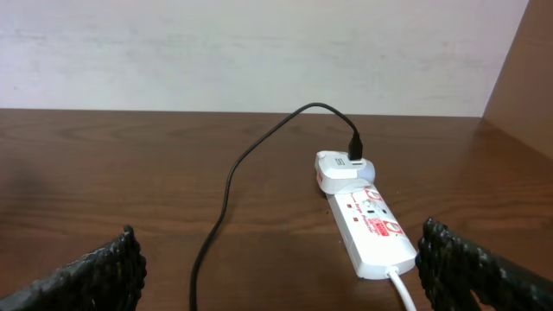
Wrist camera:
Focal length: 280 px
Width-wise, the socket @ 367,225 comes in at 6 centimeters.
The estimated depth of the socket @ 367,225 from the camera is 30 centimeters.
